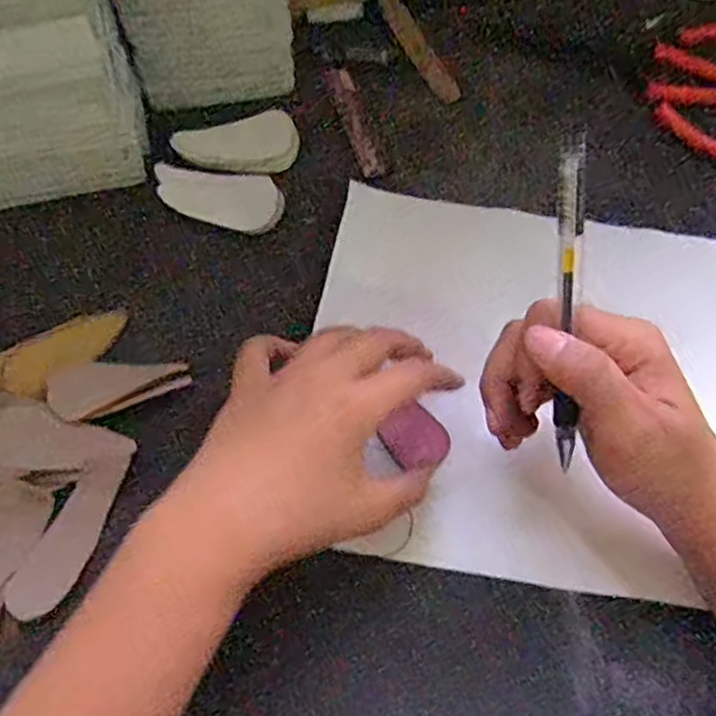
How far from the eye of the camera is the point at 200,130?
1.285 ft

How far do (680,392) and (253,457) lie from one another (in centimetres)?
17.5

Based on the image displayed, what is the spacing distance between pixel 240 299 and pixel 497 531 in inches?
7.22

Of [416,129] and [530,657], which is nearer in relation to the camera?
[530,657]

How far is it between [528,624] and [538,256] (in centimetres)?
20.3

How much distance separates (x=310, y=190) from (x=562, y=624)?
0.269 metres

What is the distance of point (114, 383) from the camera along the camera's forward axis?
0.342m

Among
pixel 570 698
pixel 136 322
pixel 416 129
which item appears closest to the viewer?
pixel 570 698

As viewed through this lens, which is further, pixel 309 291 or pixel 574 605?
pixel 309 291

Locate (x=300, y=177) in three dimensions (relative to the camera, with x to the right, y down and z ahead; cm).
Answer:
(-3.4, -10.6, 39.2)

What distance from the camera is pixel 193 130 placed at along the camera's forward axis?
0.390 metres

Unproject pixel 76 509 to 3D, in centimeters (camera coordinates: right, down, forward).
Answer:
(-13.9, 7.5, 32.2)

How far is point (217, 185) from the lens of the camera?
387mm

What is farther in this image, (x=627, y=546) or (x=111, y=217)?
(x=111, y=217)

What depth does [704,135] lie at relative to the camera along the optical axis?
0.410 m

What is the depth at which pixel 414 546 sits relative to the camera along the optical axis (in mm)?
327

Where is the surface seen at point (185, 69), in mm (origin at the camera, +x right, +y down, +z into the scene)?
(-98, -163, 380)

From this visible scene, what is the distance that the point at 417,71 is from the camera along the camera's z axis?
429mm

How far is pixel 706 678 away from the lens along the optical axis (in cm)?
29.7

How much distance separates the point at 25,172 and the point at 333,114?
0.180 metres

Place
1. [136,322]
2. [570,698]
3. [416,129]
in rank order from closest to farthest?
[570,698] < [136,322] < [416,129]

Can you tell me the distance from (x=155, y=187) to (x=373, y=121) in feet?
0.459

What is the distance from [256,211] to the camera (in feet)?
1.244
